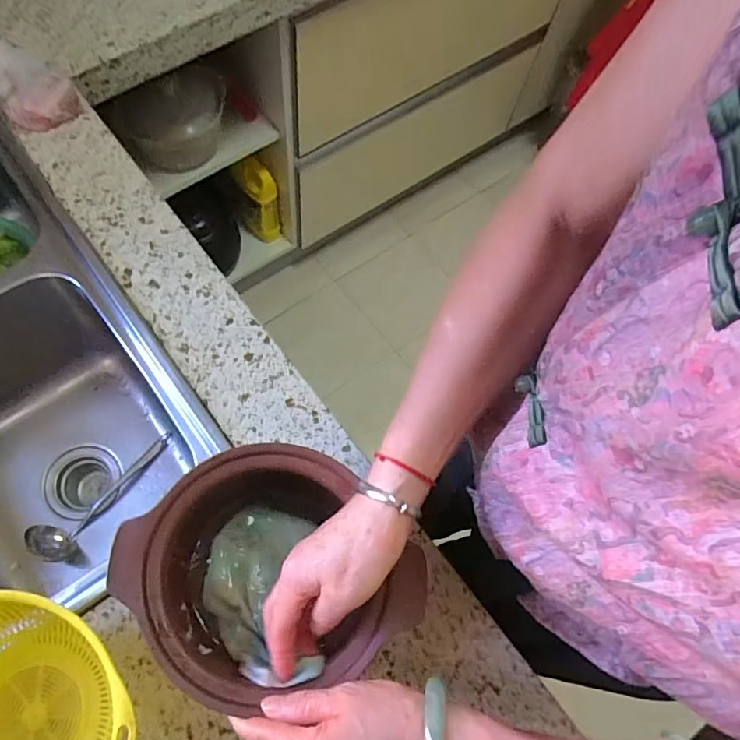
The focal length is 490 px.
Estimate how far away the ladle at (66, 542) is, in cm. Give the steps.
Edge pixels: (23, 539), (170, 437)
Physical span ≈ 25.5 cm
Span in the image = √((170 - 23)² + (539 - 437)²) = 179 px
Distance = focal length · physical span / span in the image = 490 · 25.5 / 179 = 69.8 cm
